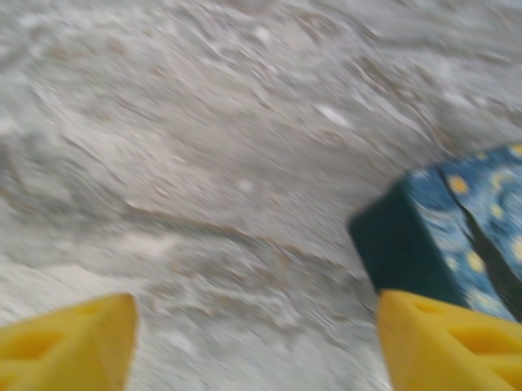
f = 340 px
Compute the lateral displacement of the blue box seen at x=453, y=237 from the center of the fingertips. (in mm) It's 111 mm to the right.
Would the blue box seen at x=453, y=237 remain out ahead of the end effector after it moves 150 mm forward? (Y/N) N
